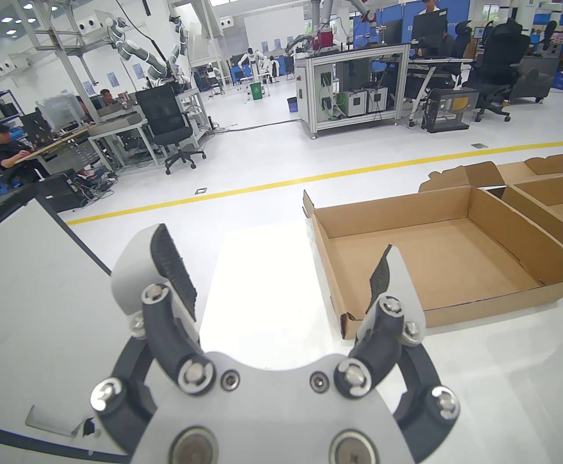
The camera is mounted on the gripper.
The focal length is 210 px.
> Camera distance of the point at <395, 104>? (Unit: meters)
2.811 meters or so.
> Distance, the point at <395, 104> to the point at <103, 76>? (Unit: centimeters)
They're about 490.7 centimeters apart.
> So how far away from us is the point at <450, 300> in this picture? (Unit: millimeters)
Estimated at 290 millimeters.
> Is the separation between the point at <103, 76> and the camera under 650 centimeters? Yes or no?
Yes
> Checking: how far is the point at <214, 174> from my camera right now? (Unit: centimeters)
Its depth is about 263.7 centimeters.
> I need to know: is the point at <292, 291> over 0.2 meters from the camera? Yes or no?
Yes
